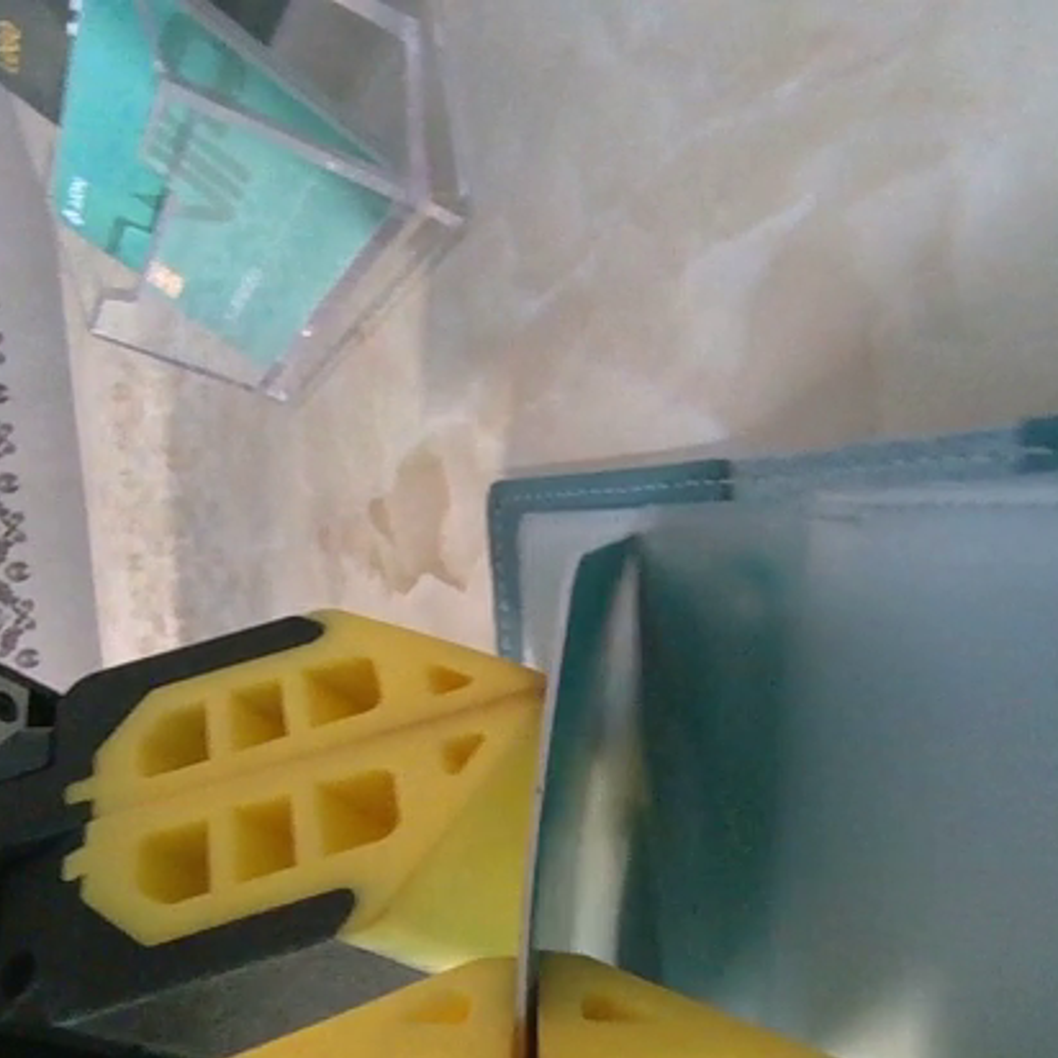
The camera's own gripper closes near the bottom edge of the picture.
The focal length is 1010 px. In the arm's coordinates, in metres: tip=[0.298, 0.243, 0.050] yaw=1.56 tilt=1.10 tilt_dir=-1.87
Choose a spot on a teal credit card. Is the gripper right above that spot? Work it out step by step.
Teal credit card: pixel (229, 219)
Going straight down, the gripper lands at: (779, 931)
Error right in the picture ≈ -0.120 m
Error up in the picture ≈ 0.091 m
Picture right, in the arm's axes = (cos(yaw), sin(yaw)) = (cos(1.56), sin(1.56)) = (0.011, 1.000)
Picture up, in the arm's axes = (-sin(yaw), cos(yaw)) = (-1.000, 0.011)
Move = error right × picture right + error up × picture up = -0.120 × (0.011, 1.000) + 0.091 × (-1.000, 0.011) = (-0.092, -0.119) m
New position = tip + move = (0.298, 0.243) + (-0.092, -0.119) = (0.206, 0.124) m
Distance to move = √((-0.092)² + (-0.119)²) = 0.150 m
Lined up (within 0.02 m)? 0.150 ≥ 0.02, so no
